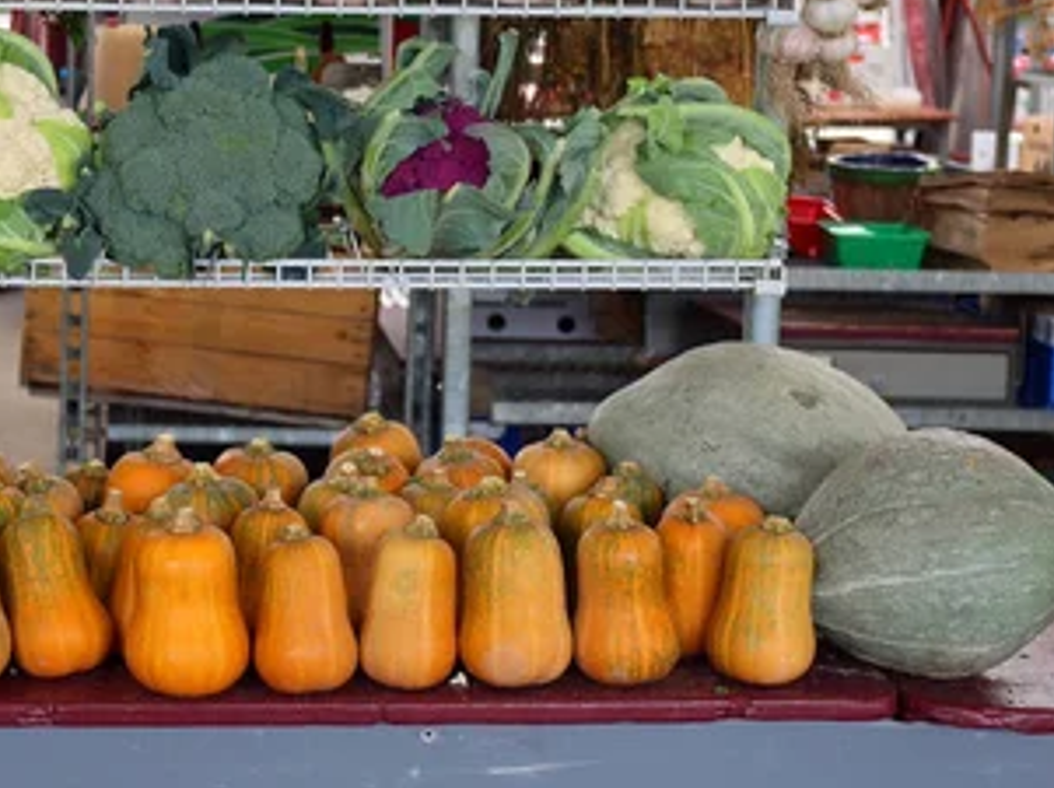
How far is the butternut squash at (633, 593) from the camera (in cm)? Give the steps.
Edges: (610, 502), (637, 686)
True size: about 22.0 cm
Apparent size = sqrt((637 - 610)^2 + (686 - 502)^2) = 186 px
Focal length: about 2260 px
Depth = focal length * true size / apparent size = 2260 * 22.0 / 186 = 267.3 cm
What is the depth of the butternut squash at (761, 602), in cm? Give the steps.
Edges: (768, 516), (767, 688)
True size: about 20.3 cm
Apparent size = sqrt((768 - 767)^2 + (688 - 516)^2) = 172 px
Depth = focal length * true size / apparent size = 2260 * 20.3 / 172 = 266.7 cm
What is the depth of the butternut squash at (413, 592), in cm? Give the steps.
Edges: (414, 516), (414, 692)
True size: about 20.6 cm
Apparent size = 692 - 516 = 176 px
Depth = focal length * true size / apparent size = 2260 * 20.6 / 176 = 264.5 cm
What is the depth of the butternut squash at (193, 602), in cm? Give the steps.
Edges: (183, 507), (215, 696)
True size: about 22.4 cm
Apparent size = sqrt((215 - 183)^2 + (696 - 507)^2) = 192 px
Depth = focal length * true size / apparent size = 2260 * 22.4 / 192 = 263.7 cm
